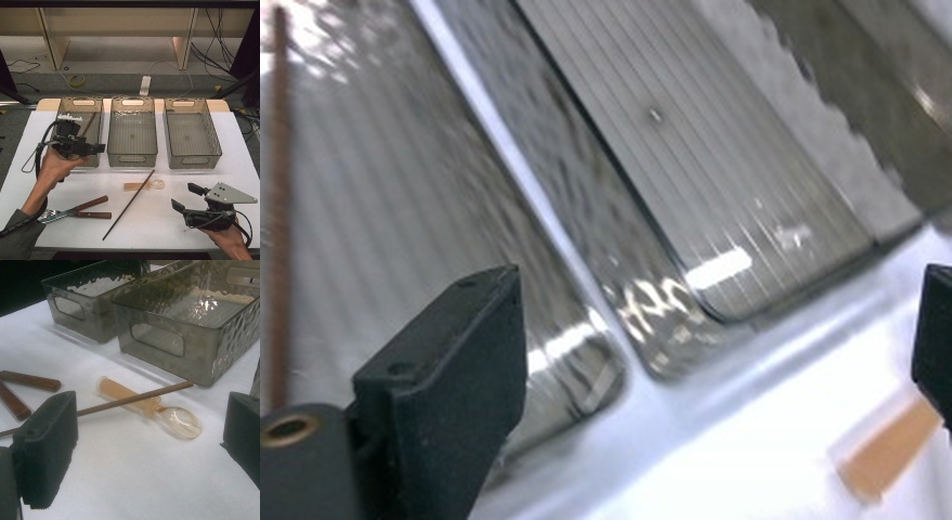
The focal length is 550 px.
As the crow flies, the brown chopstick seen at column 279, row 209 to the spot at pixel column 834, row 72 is 25.9cm.
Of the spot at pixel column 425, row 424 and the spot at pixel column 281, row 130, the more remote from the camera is the spot at pixel column 281, row 130.
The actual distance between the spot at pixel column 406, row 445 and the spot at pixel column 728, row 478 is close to 18.0cm.
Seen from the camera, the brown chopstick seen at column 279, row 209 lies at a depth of 23.8cm.
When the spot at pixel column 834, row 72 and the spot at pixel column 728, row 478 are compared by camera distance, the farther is the spot at pixel column 834, row 72.
